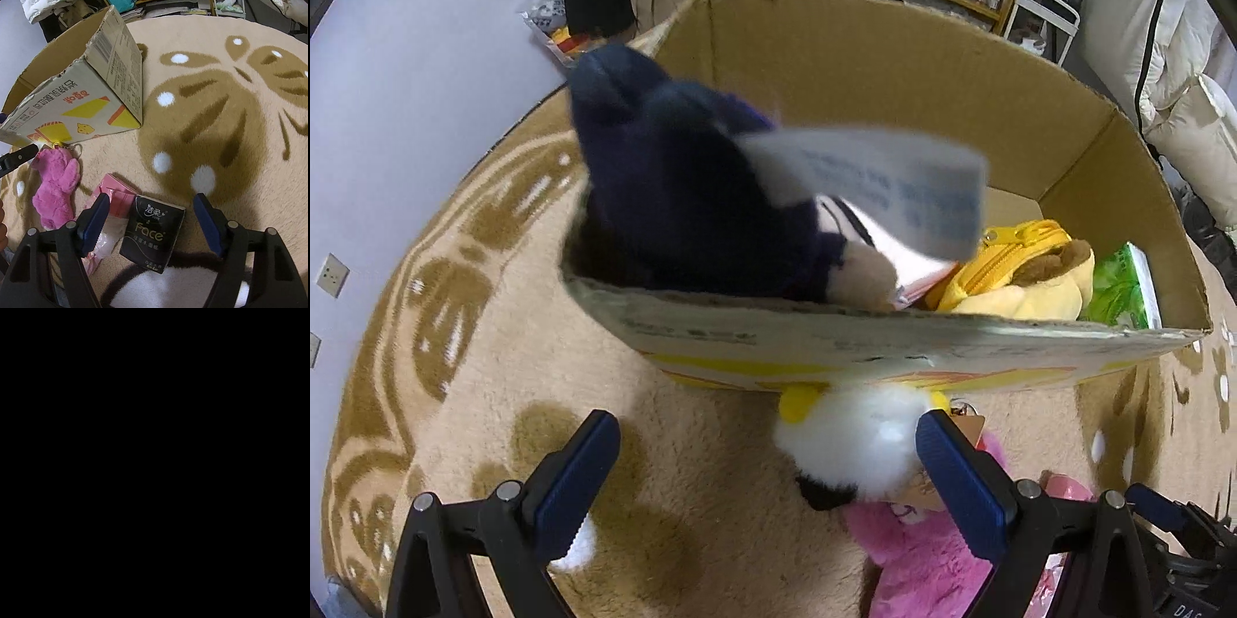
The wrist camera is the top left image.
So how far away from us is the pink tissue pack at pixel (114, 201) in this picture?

0.126 meters

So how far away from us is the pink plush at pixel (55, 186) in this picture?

0.147 meters

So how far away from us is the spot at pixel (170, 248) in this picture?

0.101 meters

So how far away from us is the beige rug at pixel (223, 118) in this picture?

0.142 meters

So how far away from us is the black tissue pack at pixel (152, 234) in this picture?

0.109 meters

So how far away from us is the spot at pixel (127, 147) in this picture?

0.167 meters

